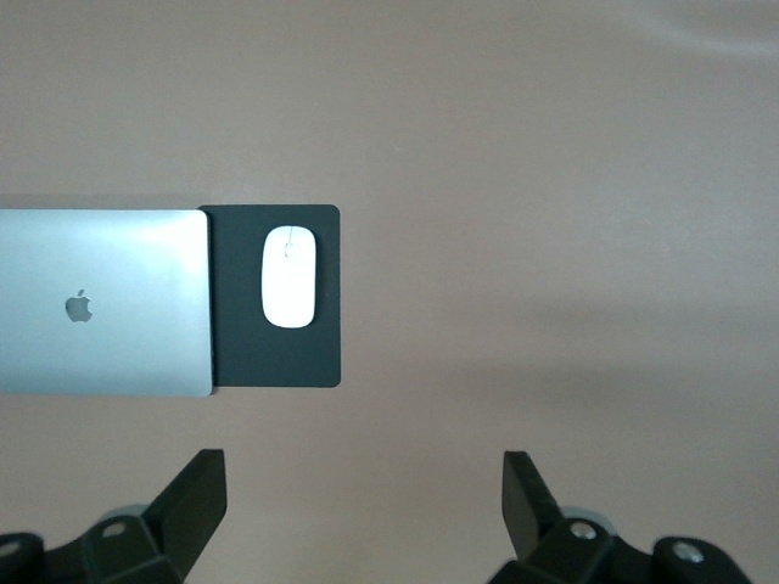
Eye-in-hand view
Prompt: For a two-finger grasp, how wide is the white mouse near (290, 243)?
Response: 2.3 inches.

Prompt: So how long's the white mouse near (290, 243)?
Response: 4.4 inches.

